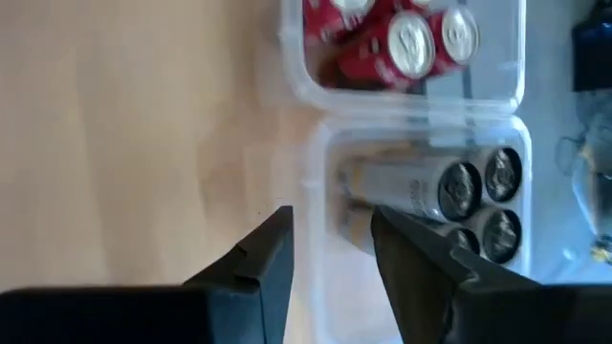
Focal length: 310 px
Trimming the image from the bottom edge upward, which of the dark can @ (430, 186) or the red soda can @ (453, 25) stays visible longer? The red soda can.
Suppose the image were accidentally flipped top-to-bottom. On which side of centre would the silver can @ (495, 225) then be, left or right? Right.
